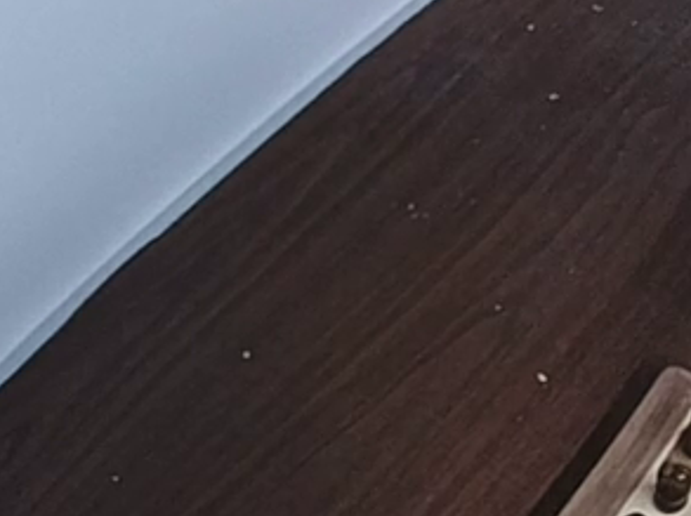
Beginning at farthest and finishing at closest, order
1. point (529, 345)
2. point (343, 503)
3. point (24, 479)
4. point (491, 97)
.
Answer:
point (491, 97)
point (24, 479)
point (529, 345)
point (343, 503)

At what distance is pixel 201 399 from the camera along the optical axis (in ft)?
1.55

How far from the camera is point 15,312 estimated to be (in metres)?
0.54

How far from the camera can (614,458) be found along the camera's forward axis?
14.07 inches

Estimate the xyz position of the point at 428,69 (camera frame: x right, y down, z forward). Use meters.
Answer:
(0.064, -0.147, 0.604)

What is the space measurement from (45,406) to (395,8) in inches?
17.13

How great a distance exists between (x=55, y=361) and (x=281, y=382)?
0.17m

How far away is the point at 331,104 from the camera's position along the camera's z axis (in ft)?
2.00

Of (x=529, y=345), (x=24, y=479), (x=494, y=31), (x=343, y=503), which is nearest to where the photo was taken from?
(x=343, y=503)

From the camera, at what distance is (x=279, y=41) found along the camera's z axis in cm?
60.6

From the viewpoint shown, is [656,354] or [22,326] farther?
[22,326]

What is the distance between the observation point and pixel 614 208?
1.563ft

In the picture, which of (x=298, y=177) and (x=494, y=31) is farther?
(x=494, y=31)

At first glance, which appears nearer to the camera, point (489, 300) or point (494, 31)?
point (489, 300)

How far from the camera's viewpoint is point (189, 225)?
56.9 cm

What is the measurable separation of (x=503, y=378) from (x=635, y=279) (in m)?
0.10

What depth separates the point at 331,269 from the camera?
19.93 inches

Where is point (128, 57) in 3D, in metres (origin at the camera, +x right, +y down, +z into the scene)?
(-0.149, -0.137, 0.520)

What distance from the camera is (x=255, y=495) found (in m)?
0.42

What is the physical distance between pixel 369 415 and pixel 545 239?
0.15 metres

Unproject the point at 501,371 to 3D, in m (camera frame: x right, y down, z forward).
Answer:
(0.086, 0.062, 0.430)

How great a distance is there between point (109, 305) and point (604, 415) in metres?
0.34

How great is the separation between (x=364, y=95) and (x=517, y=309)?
0.23 metres
